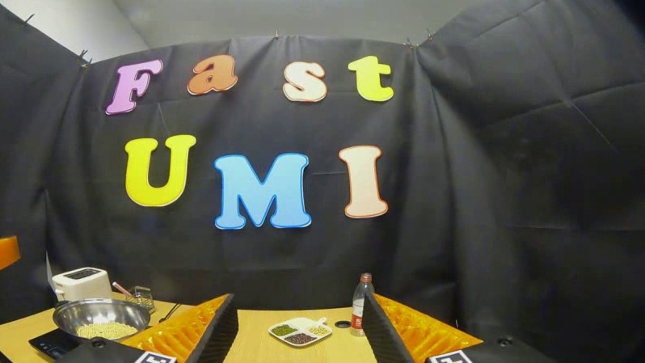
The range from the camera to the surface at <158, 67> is 37.6 inches.
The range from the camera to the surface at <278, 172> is 38.2 inches.
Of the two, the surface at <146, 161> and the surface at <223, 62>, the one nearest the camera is the surface at <146, 161>.
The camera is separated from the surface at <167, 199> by 35.0 inches.
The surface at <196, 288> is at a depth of 33.0 inches.
